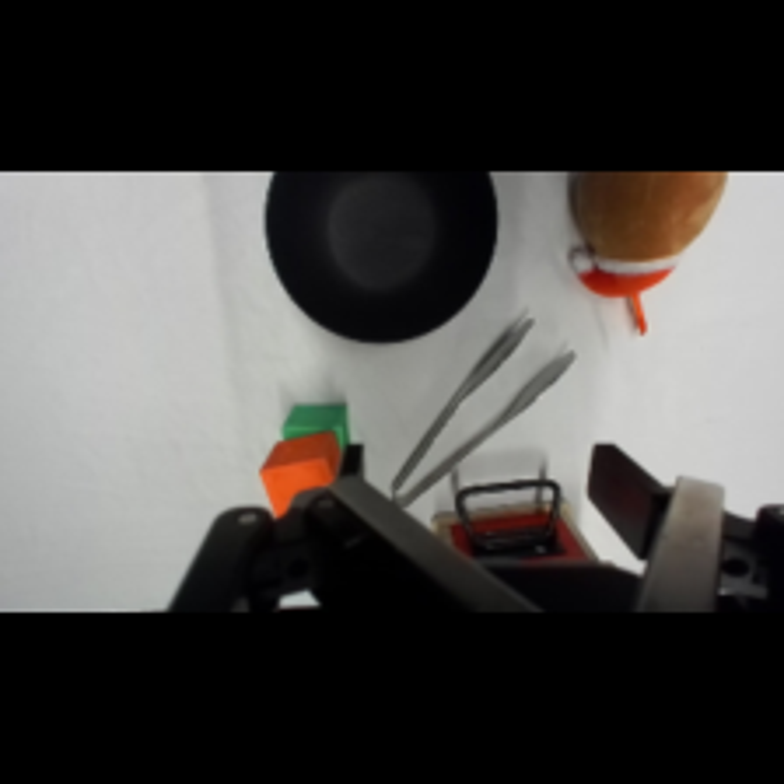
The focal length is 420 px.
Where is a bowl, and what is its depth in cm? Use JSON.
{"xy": [383, 250], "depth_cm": 37.4}
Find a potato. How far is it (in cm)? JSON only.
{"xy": [645, 215], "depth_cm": 30.1}
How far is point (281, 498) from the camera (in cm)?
34.3
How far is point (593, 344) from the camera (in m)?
0.40
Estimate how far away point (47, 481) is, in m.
0.45
